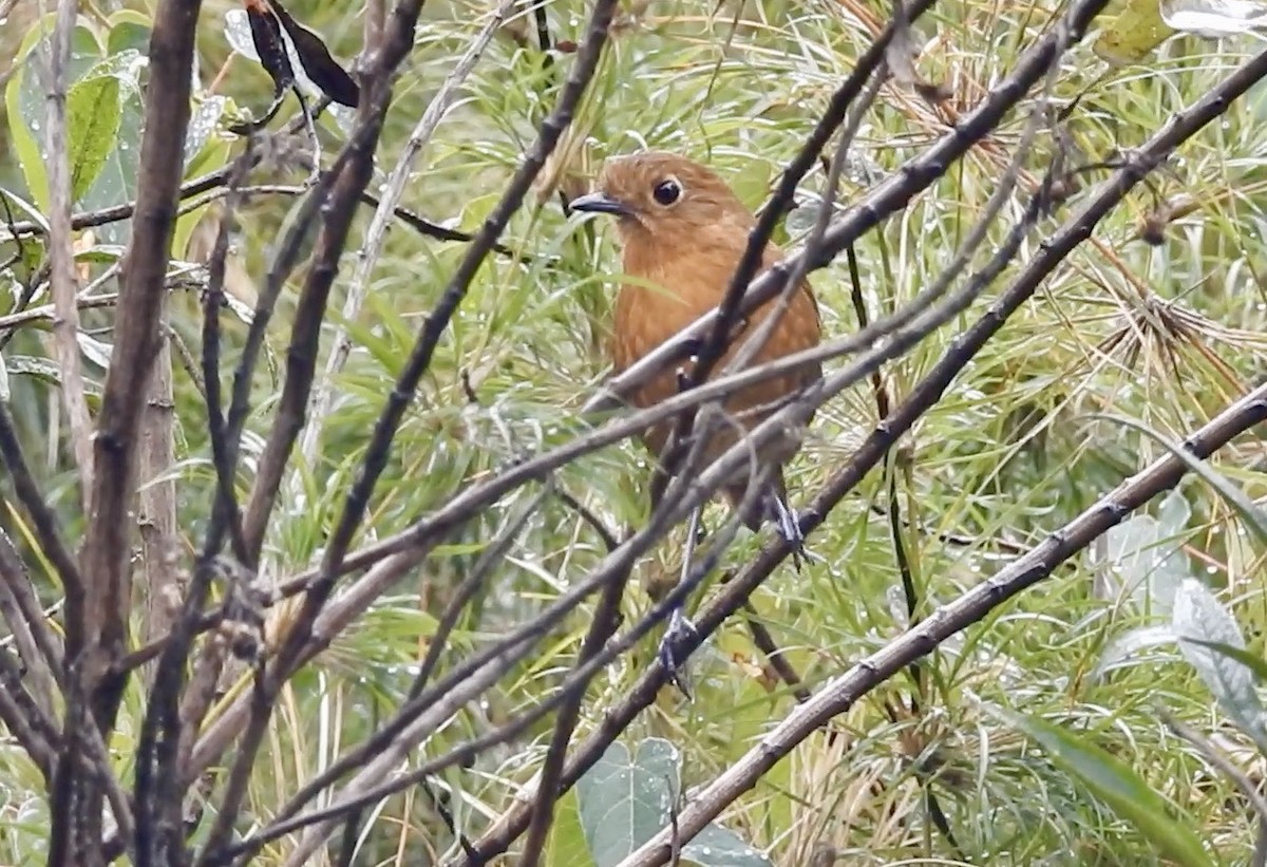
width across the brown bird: 0.077 meters
